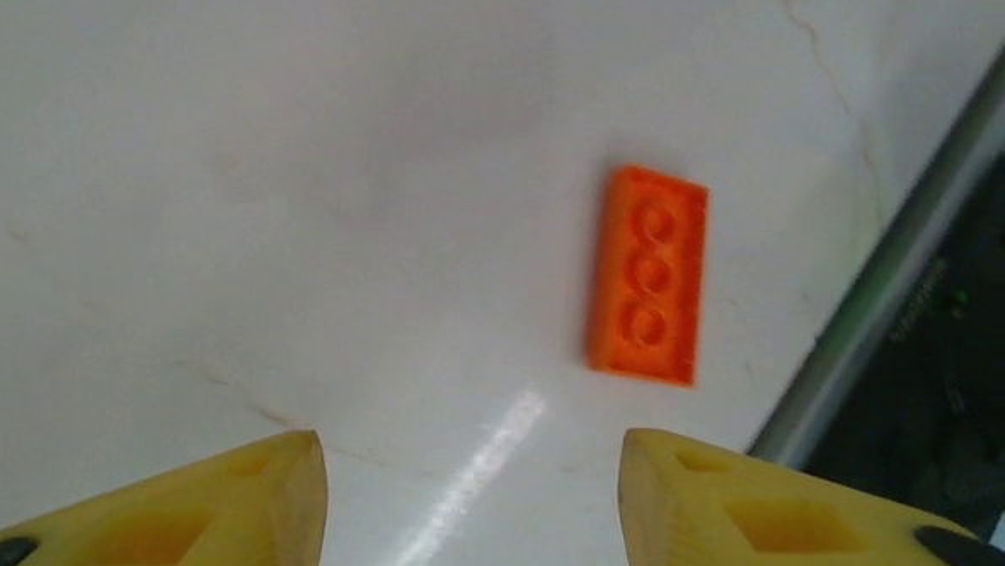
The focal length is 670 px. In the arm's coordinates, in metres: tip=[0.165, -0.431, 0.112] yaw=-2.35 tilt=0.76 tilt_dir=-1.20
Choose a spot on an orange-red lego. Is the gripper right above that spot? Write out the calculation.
Orange-red lego: pixel (648, 294)
Going straight down, the gripper lands at: (346, 421)
Offset right in the picture ≈ 0.086 m
Offset up in the picture ≈ 0.035 m
Picture right, in the arm's axes = (cos(yaw), sin(yaw)) = (cos(-2.35), sin(-2.35)) = (-0.703, -0.711)
Picture up, in the arm's axes = (-sin(yaw), cos(yaw)) = (0.711, -0.703)
Move = offset right * picture right + offset up * picture up = 0.086 * (-0.703, -0.711) + 0.035 * (0.711, -0.703) = (-0.036, -0.086) m
Goal = tip + move = (0.165, -0.431) + (-0.036, -0.086) = (0.129, -0.517) m
Distance to move = sqrt((-0.036)^2 + (-0.086)^2) = 0.093 m
Lined up (within 0.02 m)? 0.093 >= 0.02, so no
